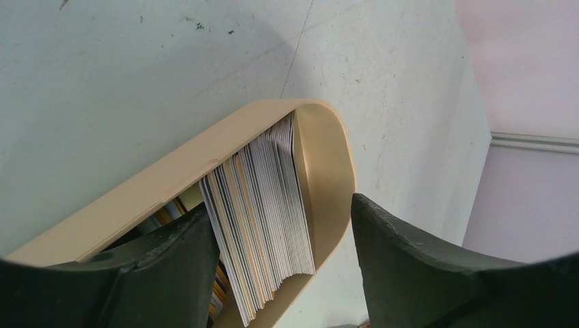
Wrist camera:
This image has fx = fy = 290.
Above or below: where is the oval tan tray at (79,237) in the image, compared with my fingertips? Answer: below
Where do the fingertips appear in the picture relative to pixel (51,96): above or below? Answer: below
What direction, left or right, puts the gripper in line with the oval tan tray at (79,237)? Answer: left
